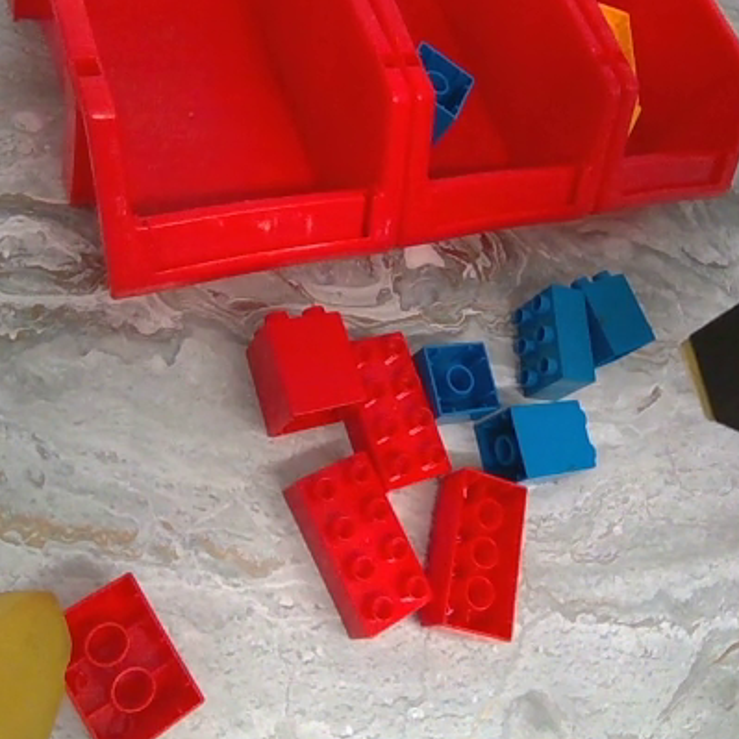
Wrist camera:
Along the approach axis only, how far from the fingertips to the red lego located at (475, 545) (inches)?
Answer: 6.5
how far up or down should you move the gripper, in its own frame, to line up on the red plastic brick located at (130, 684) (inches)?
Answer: down by 4.6
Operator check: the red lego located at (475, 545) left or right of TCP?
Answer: right
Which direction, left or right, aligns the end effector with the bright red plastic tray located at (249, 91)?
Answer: left
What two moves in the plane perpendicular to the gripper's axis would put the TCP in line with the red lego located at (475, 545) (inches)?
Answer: right by 0.8 / down by 4.9
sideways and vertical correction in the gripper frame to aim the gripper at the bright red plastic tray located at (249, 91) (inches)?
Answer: left by 3.3 / up by 1.5
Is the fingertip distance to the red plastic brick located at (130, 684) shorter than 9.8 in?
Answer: Yes
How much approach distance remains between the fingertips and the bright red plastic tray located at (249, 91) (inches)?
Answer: 11.6
